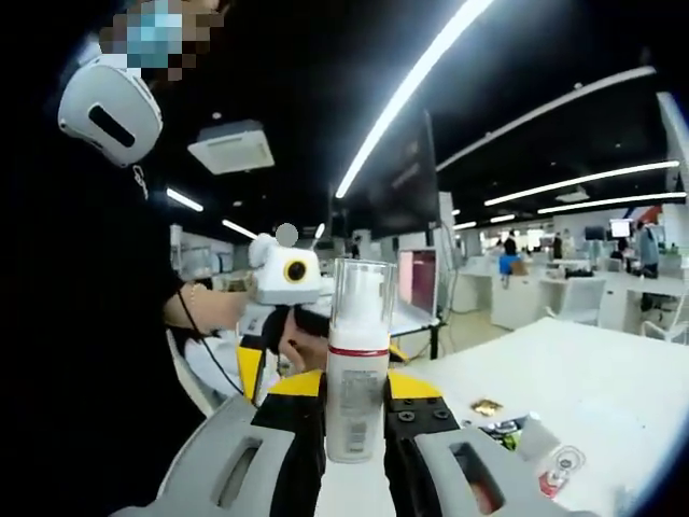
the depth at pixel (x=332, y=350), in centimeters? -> ~9.9 cm
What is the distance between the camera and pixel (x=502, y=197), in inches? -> ~189.8 in
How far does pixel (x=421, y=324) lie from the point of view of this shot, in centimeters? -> ~70.7 cm
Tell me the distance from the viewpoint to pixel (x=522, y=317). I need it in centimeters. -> ~217.8 cm
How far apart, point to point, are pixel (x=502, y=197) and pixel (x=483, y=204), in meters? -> ~0.557 m
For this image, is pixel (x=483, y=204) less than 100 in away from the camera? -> no
